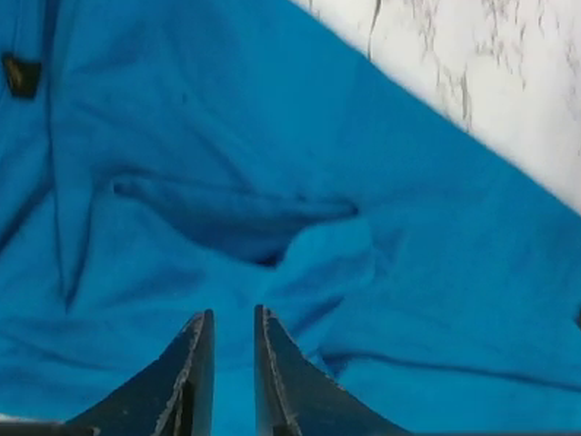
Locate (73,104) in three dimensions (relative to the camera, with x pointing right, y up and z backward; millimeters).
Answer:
(-95, 50, -244)

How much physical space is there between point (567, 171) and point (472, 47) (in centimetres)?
14.1

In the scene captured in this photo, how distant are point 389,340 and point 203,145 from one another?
0.19 metres

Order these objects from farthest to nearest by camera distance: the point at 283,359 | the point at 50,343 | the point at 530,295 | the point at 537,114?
the point at 530,295, the point at 537,114, the point at 50,343, the point at 283,359

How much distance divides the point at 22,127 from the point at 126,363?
132 millimetres

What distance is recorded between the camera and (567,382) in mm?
526

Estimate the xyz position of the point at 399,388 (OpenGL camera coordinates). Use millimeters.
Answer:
(77, -122, -409)

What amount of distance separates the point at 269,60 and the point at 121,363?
0.17m

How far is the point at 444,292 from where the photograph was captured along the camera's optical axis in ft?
1.32

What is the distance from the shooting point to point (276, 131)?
0.30 m

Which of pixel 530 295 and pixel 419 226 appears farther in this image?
pixel 530 295

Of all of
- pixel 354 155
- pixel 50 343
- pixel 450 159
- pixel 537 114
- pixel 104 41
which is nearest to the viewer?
pixel 104 41

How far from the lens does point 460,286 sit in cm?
41.1

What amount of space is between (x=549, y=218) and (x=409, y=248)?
0.443 ft

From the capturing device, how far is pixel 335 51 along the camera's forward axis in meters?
0.31

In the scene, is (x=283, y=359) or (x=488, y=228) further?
(x=488, y=228)

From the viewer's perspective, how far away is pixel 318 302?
34.7cm

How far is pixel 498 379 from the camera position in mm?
469

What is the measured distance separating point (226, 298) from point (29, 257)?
0.11m

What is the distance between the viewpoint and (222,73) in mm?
277

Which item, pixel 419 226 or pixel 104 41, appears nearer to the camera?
pixel 104 41

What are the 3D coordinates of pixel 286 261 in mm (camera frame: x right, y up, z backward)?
(-3, -25, -320)

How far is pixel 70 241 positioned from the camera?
0.26m
